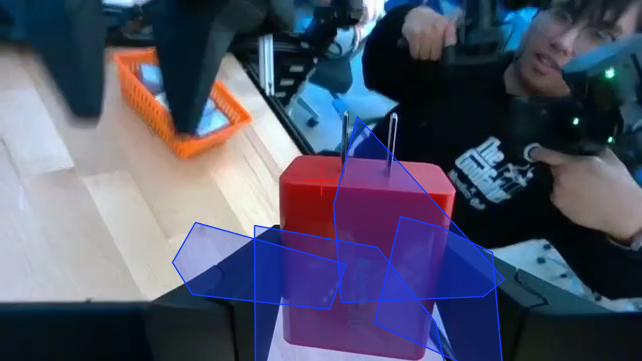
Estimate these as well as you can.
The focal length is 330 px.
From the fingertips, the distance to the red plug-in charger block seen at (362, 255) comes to 2.0 cm.
